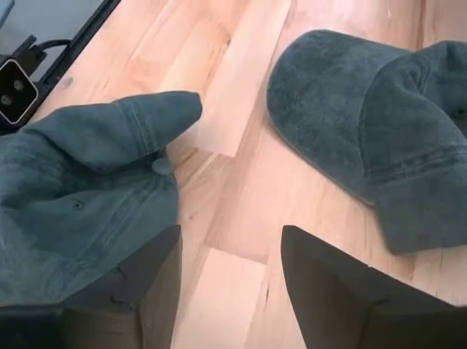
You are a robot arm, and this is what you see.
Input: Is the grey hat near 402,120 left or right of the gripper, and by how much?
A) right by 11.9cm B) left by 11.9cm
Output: A
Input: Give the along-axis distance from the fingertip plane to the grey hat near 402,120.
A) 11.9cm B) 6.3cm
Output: A
